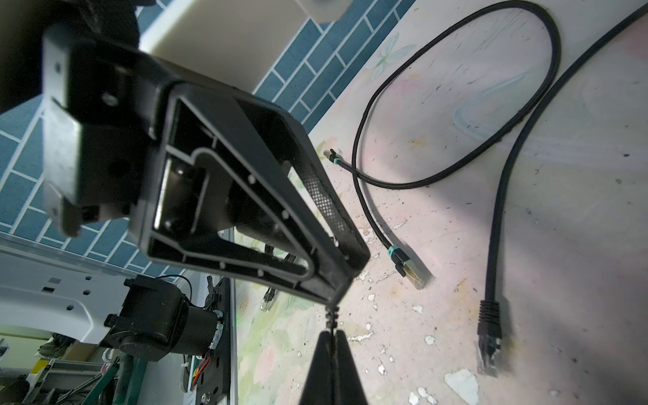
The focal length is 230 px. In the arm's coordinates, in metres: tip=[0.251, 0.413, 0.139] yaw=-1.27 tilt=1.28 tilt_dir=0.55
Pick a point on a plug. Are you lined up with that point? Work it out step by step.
Plug: pixel (489, 326)
Going straight down, the gripper lands at: (437, 378)
Gap right in the picture ≈ 0.047 m
Gap up in the picture ≈ 0.021 m
Picture right, in the arm's axes = (cos(yaw), sin(yaw)) = (cos(-1.27), sin(-1.27)) = (0.296, -0.955)
Picture up, in the arm's axes = (-sin(yaw), cos(yaw)) = (0.955, 0.296)
Move = gap right × picture right + gap up × picture up = 0.047 × (0.296, -0.955) + 0.021 × (0.955, 0.296) = (0.034, -0.039) m
New position = tip + move = (0.251, 0.413) + (0.034, -0.039) = (0.285, 0.374) m
Distance to move = √(0.034² + (-0.039)²) = 0.052 m
Lined up (within 0.02 m)? 0.052 ≥ 0.02, so no
